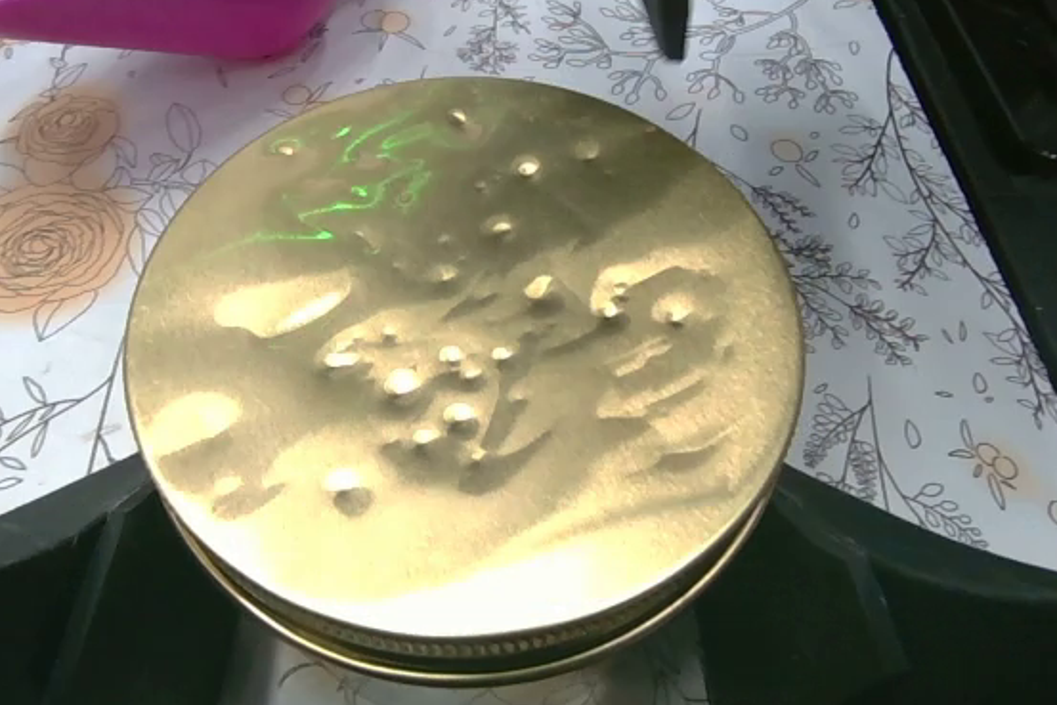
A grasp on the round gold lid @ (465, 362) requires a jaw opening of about 3.0in.
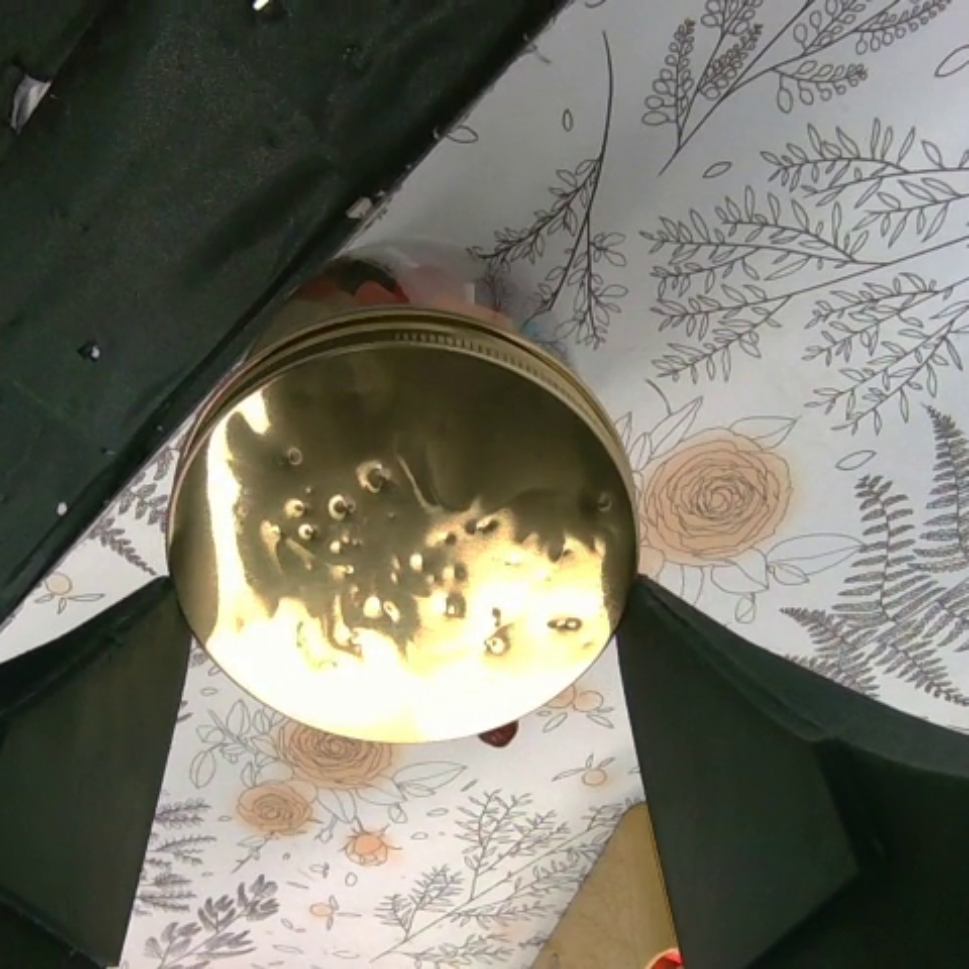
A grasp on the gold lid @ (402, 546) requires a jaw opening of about 3.1in.
